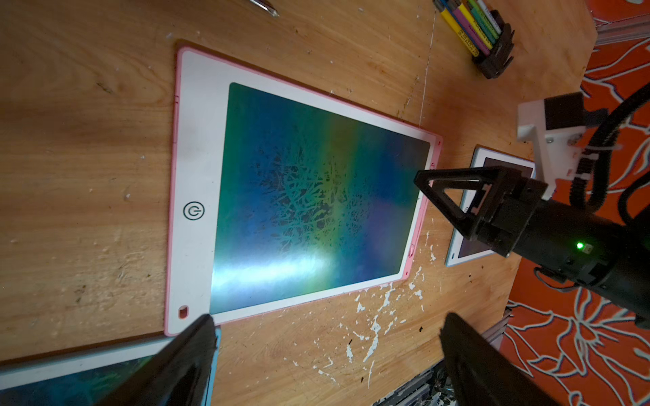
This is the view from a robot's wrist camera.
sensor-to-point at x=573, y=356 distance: 59 cm
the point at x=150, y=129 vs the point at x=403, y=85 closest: The point at x=150, y=129
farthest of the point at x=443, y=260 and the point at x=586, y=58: The point at x=586, y=58
